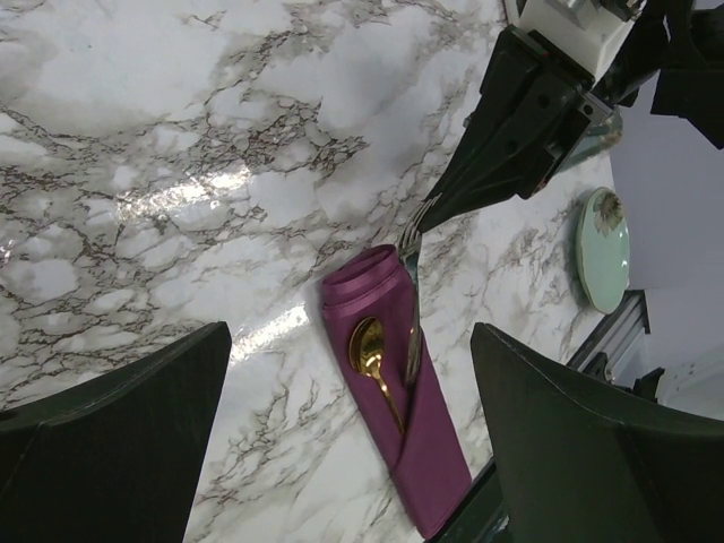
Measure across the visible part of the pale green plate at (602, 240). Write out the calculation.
True span: about 19.4 cm
Edge pixels: (602, 188), (602, 311)
Span in pixels = 311 - 188 = 123 px
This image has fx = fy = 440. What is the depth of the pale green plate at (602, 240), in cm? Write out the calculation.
Distance = focal length * true span / span in pixels = 440 * 19.4 / 123 = 69.4 cm
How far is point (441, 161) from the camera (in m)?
0.46
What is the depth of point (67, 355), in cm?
24.0
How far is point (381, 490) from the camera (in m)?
0.40
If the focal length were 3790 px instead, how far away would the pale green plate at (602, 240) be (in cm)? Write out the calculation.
Distance = focal length * true span / span in pixels = 3790 * 19.4 / 123 = 597.8 cm
